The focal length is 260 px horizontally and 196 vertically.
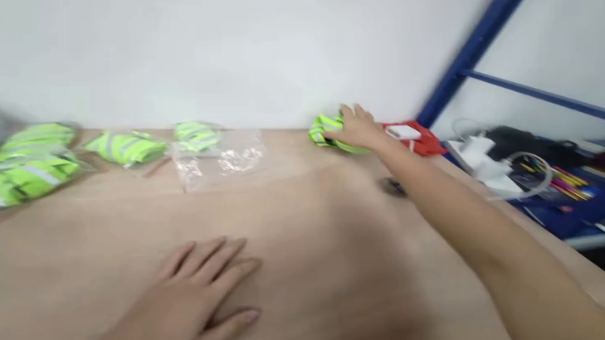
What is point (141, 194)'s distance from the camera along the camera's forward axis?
41.7 centimetres

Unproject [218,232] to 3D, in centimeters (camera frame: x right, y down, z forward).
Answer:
(-12.1, 11.2, 39.5)

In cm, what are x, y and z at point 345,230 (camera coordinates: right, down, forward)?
(6.2, 11.3, 44.5)

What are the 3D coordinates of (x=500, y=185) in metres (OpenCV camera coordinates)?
(0.426, 0.032, 0.643)

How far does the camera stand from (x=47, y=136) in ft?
1.476

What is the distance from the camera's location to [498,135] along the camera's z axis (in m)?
0.842

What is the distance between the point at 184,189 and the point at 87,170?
6.55 inches

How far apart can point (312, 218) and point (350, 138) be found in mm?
188

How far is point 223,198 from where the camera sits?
445mm

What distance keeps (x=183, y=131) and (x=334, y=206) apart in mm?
353

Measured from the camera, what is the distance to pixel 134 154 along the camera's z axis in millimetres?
442

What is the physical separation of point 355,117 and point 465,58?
1.171ft

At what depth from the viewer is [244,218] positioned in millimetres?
424

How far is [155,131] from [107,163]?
0.446ft

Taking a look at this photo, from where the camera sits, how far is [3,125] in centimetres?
42.8

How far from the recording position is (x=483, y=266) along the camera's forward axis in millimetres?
297

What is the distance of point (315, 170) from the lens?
1.781 feet

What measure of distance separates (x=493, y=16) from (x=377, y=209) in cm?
57.7
